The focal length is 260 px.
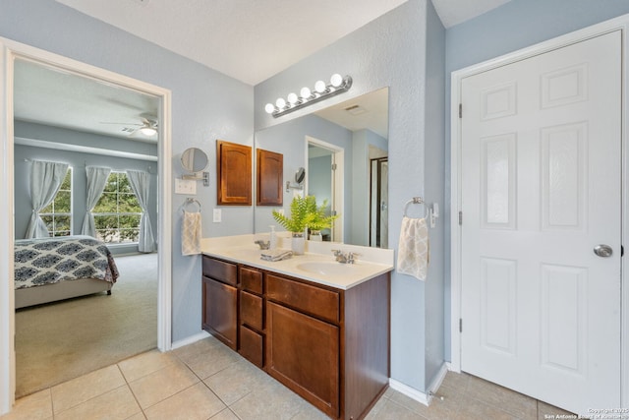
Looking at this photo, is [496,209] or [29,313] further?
[29,313]

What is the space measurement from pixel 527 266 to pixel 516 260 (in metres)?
0.06

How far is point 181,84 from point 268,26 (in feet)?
2.97

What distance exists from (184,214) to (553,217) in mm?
2572

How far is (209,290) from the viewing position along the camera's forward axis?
7.45ft

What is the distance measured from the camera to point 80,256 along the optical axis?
3.32m

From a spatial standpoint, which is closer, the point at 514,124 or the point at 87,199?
the point at 514,124

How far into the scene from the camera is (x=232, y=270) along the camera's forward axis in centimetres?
201

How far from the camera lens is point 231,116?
2.57 metres

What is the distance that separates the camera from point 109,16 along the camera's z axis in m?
1.79

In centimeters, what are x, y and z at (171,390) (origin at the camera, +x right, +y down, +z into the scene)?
(-92, 117, 171)

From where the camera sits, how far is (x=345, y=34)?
1.97 metres

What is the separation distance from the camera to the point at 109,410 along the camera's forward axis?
5.06ft

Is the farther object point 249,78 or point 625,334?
point 249,78

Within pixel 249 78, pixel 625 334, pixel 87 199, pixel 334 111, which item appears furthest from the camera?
pixel 87 199

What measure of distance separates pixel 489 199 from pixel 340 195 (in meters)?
1.01

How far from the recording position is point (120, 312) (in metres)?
3.01

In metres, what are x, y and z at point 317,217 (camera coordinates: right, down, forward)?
(0.03, 0.06, 2.18)

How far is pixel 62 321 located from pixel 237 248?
206cm

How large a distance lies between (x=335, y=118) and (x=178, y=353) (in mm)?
2275

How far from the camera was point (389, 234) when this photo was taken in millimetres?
1753

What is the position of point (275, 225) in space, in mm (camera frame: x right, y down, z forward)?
(-367, 149, 2504)

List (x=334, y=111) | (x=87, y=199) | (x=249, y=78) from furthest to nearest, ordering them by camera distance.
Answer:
(x=87, y=199) → (x=249, y=78) → (x=334, y=111)
